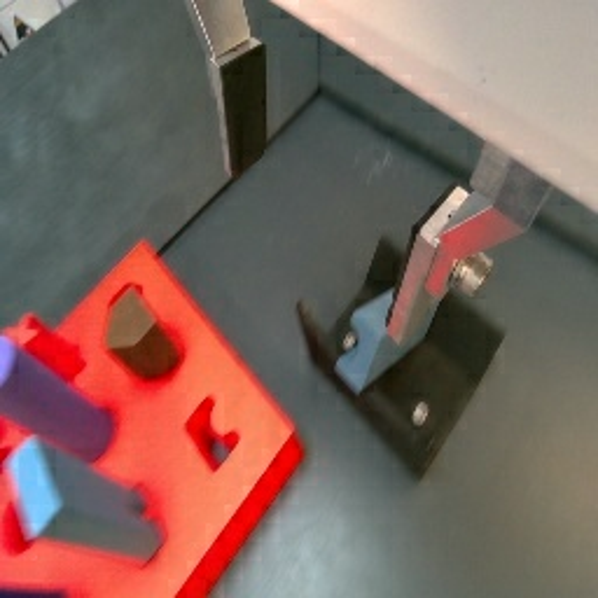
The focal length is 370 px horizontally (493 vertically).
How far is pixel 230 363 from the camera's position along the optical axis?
30.0 centimetres

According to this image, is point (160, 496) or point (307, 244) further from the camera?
point (307, 244)

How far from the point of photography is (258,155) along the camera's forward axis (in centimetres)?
17.4

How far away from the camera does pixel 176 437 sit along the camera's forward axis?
28.3cm

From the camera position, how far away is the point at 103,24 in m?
0.396

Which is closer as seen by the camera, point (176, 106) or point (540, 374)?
point (540, 374)

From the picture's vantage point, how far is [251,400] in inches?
11.16

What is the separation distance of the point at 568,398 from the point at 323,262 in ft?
0.749

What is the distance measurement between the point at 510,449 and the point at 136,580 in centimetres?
28.1

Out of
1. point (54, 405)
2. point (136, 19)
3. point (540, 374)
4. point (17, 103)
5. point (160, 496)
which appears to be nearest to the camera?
point (54, 405)

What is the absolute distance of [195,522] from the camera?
25.4cm

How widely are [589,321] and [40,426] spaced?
427 mm

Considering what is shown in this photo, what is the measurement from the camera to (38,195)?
1.254ft

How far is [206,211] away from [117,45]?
164mm

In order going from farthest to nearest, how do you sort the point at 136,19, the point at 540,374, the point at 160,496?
the point at 136,19, the point at 540,374, the point at 160,496

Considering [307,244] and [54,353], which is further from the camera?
[307,244]

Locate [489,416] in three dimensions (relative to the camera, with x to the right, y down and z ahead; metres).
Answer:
(0.158, 0.070, 0.292)

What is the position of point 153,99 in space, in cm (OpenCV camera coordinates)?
(-16.0, -17.4, 41.7)

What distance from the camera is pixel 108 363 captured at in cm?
32.5

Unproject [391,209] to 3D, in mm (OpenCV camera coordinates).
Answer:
(108, -75, 397)

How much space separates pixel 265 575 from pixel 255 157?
23.3cm

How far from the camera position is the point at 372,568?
0.266 meters

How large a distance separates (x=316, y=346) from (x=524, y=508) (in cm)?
17.4
